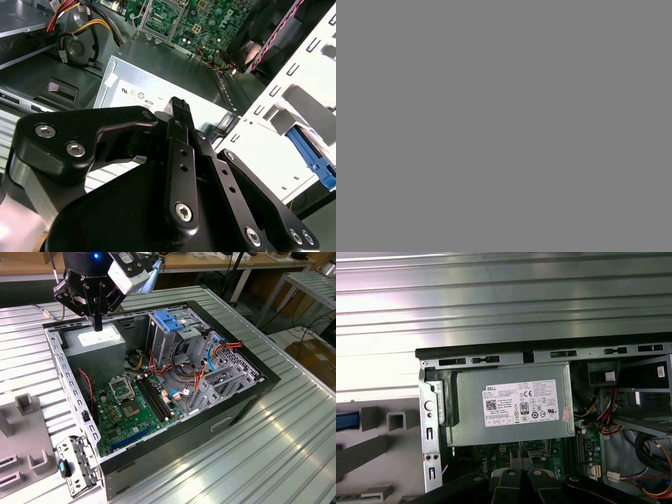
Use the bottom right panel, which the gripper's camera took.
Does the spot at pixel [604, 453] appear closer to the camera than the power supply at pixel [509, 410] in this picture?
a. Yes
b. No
b.
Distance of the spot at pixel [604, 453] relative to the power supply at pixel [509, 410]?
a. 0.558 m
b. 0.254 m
b.
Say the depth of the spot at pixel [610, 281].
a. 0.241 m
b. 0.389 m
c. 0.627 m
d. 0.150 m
b.
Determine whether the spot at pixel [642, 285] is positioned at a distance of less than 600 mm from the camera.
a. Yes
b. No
a.
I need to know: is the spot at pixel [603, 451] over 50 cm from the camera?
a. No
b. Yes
a.
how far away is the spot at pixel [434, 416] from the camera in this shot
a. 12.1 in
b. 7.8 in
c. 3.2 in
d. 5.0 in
b.
